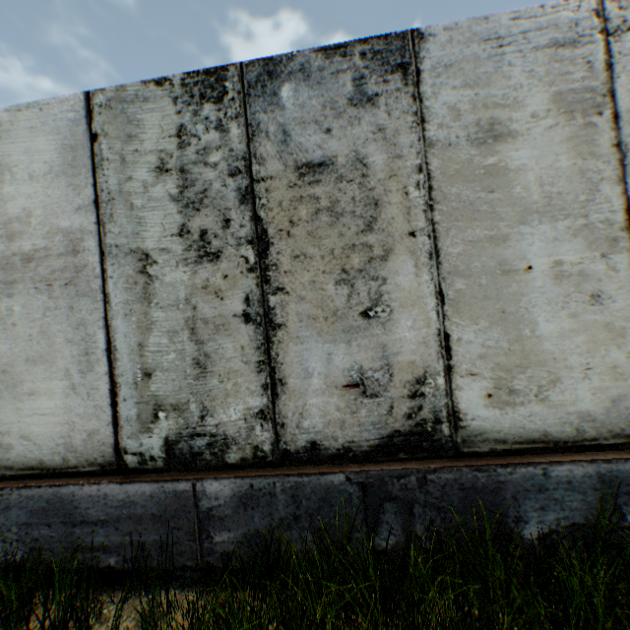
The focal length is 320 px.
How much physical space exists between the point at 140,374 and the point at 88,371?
16.9 inches

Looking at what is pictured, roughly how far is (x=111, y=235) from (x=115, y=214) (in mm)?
168

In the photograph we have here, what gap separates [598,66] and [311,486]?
3.39 meters

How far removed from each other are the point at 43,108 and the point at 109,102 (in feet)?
1.85

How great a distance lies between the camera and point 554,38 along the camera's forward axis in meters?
2.09

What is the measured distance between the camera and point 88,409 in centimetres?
242

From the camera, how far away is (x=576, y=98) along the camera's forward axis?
207 cm

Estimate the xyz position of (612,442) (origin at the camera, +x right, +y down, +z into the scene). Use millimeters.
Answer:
(1915, 820, 2025)

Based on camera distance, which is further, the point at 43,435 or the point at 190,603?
the point at 43,435

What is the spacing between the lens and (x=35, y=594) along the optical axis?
2260 mm

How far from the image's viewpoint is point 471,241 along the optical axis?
2.13 meters

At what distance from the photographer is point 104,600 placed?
7.43ft

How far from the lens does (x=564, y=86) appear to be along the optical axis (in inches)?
82.0

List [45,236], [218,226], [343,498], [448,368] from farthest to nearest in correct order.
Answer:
[45,236] → [218,226] → [448,368] → [343,498]

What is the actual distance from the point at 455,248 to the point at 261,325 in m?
1.45

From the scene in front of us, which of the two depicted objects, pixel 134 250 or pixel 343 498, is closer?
pixel 343 498

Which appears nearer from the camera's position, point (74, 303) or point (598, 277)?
point (598, 277)

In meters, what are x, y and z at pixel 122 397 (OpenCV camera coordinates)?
(-1.46, 0.62, 2.39)

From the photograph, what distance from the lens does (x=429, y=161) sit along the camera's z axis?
2170 millimetres

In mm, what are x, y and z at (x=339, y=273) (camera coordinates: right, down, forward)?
(170, -296, 2227)

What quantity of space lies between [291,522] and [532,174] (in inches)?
113

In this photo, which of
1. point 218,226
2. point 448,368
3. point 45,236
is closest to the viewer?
point 448,368

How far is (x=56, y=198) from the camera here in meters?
2.47
